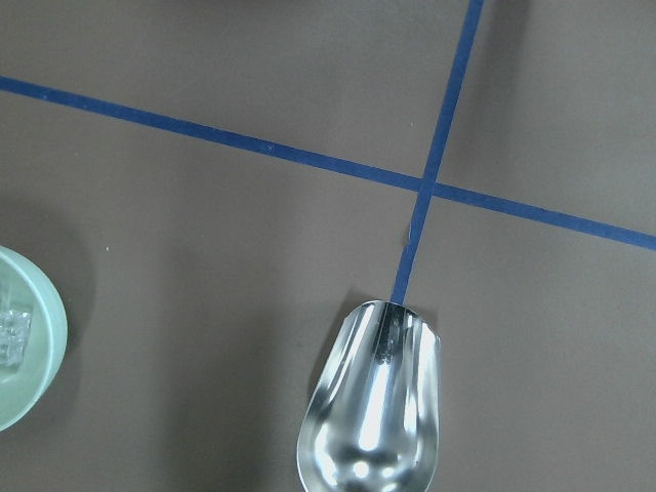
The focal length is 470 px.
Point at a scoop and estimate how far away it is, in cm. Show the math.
Location: (370, 429)
Opposite edges: (312, 395), (437, 397)
Size in pixels = sqrt((437 - 312)**2 + (397 - 395)**2) = 125 px
Real size ~ 9.1 cm
Depth = focal length * real size / size in pixels = 470 * 9.1 / 125 = 34.2 cm
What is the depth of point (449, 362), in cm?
35.9
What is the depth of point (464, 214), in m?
0.35
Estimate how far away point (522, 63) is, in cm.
34.1
